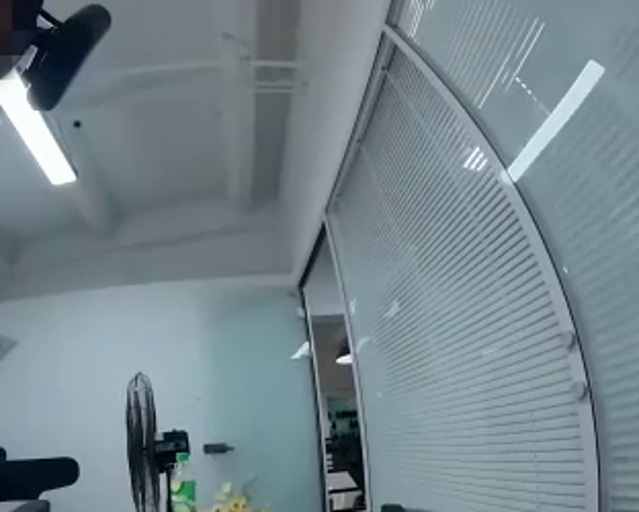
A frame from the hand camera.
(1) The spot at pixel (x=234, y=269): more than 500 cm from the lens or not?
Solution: Nope
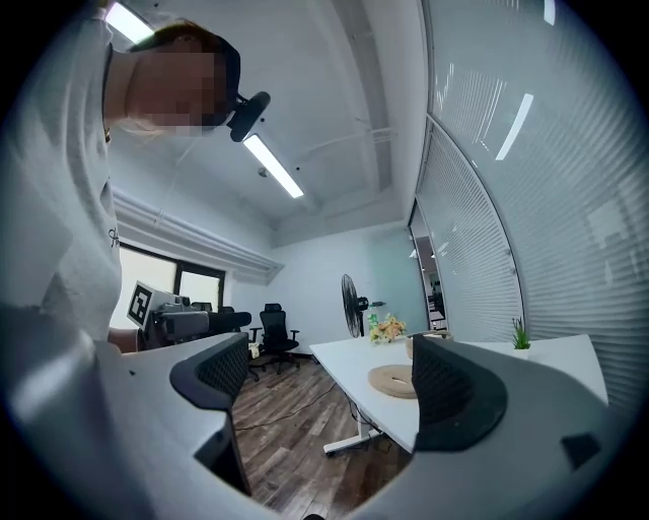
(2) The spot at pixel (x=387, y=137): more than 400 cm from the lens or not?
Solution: Nope
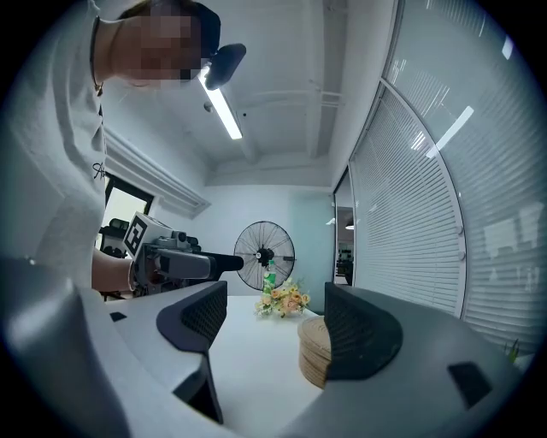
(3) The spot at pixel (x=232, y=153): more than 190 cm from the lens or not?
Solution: Yep
